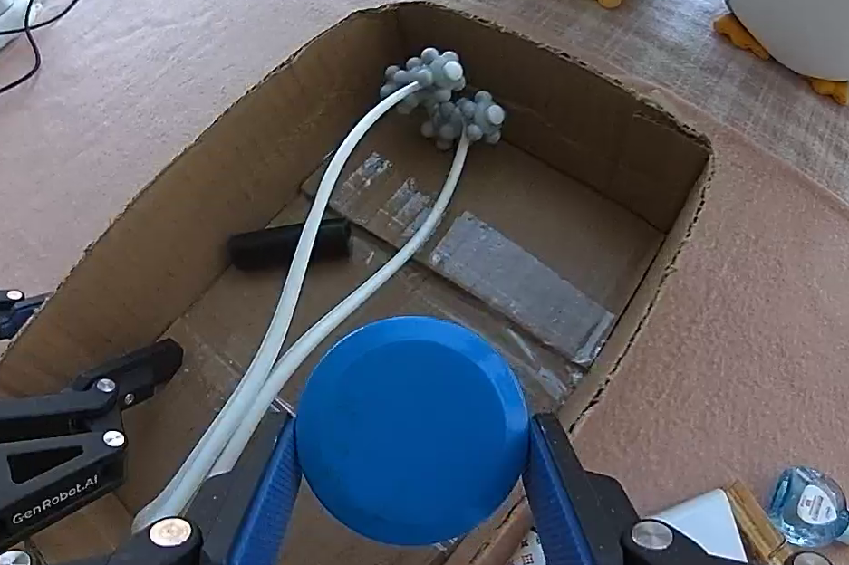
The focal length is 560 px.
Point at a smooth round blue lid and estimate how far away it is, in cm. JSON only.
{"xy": [414, 415], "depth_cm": 11.0}
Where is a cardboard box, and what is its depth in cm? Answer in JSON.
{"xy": [565, 227], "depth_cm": 23.7}
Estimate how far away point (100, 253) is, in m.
0.19
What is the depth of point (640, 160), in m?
0.21
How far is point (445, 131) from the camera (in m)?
0.24
